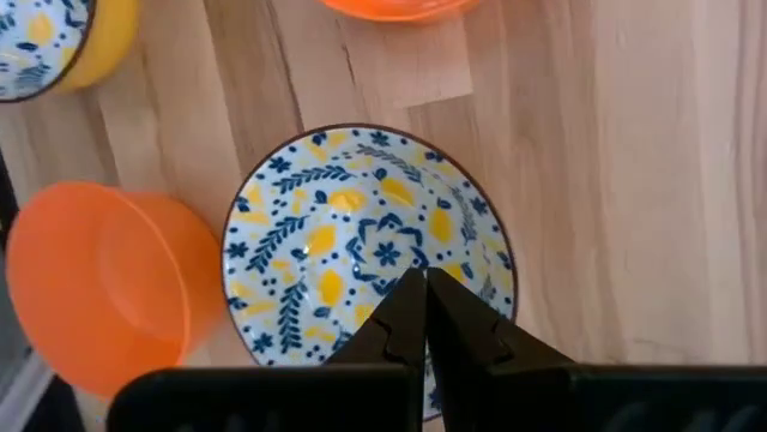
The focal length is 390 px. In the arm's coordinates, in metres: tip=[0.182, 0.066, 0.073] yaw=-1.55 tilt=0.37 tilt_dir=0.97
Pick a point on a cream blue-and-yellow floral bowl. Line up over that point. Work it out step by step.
Cream blue-and-yellow floral bowl: at (357, 205)
Where the gripper would land: (460, 239)
Error right in the image ≈ -0.051 m
Error up in the image ≈ 0.012 m
Image right, in the arm's axes = (cos(yaw), sin(yaw)) = (cos(-1.55), sin(-1.55)) = (0.021, -1.000)
Image up, in the arm's axes = (-sin(yaw), cos(yaw)) = (1.000, 0.021)
Move = error right · image right + error up · image up = -0.051 · (0.021, -1.000) + 0.012 · (1.000, 0.021) = (0.011, 0.051) m
New position = tip + move = (0.182, 0.066) + (0.011, 0.051) = (0.193, 0.117) m
Distance to move = √(0.011² + 0.051²) = 0.052 m
Already lined up (within 0.02 m)? 0.052 ≥ 0.02, so no
